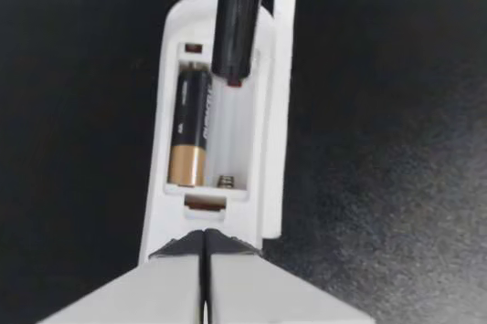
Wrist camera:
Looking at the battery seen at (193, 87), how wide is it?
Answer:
Just about 0.5 inches.
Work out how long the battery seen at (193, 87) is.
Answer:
1.9 inches end to end.
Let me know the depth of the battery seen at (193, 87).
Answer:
That's 8.7 inches.
